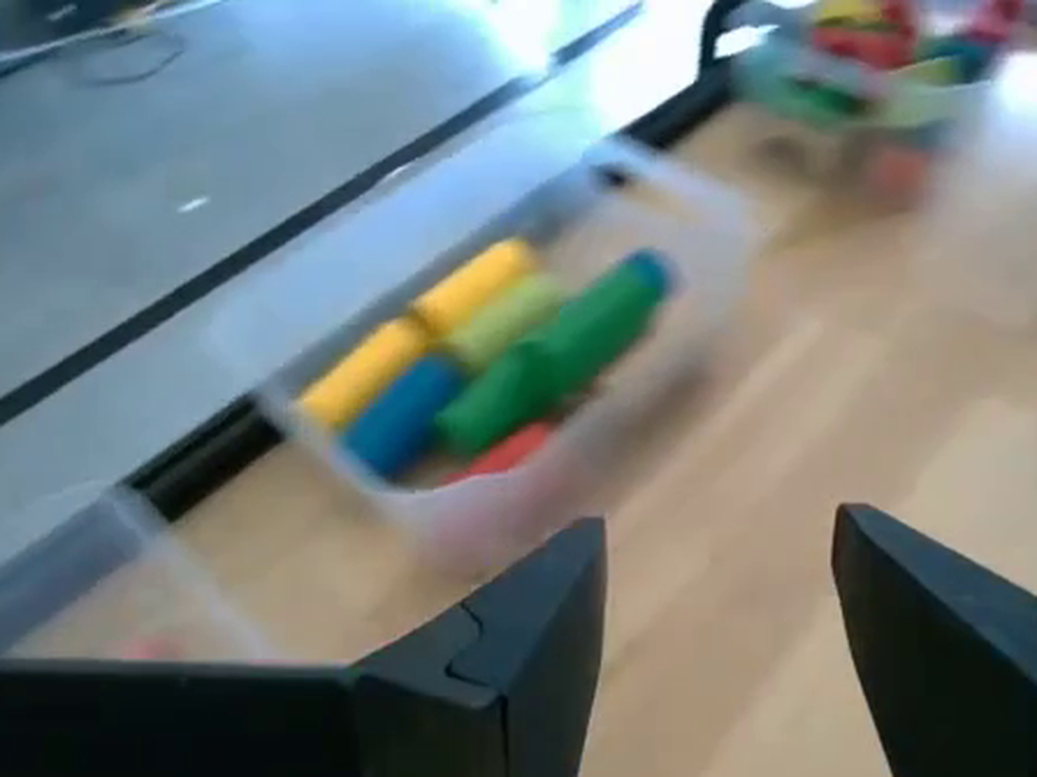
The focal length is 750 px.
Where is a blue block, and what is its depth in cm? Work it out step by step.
Position in the image: (390, 434)
Opposite edges: (385, 389), (432, 437)
Span in pixels = sqrt((432 - 385)^2 + (437 - 389)^2) = 67 px
Physical span: about 3.0 cm
Depth = focal length * physical span / span in pixels = 750 * 3.0 / 67 = 33.6 cm
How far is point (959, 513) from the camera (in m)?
0.32
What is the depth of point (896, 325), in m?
0.39
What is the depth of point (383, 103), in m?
2.08
